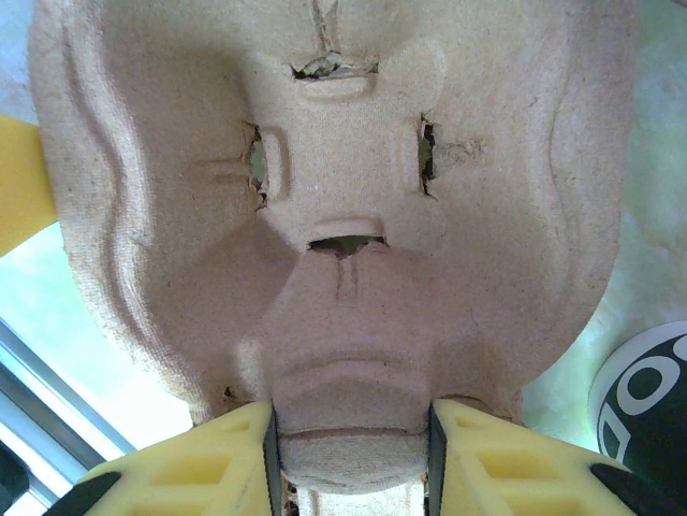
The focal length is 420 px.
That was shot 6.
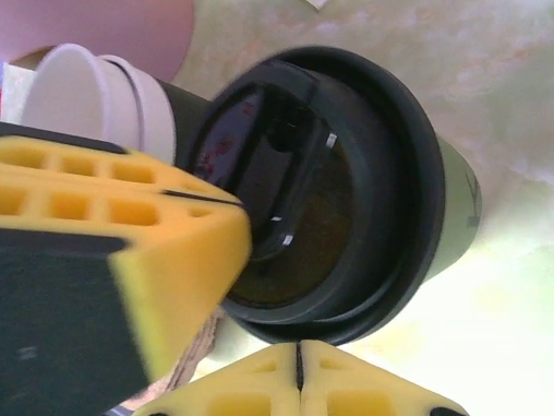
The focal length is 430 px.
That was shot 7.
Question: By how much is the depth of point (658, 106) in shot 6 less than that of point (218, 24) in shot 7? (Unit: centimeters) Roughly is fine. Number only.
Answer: 19

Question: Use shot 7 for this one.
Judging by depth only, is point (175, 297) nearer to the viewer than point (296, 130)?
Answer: Yep

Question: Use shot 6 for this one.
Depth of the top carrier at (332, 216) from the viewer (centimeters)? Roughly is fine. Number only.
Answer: 12

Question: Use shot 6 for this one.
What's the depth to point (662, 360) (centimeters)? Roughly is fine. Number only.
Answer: 12

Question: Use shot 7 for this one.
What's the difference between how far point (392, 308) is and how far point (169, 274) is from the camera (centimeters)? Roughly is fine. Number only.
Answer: 2

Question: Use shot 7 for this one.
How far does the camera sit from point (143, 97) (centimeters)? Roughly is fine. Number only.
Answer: 18

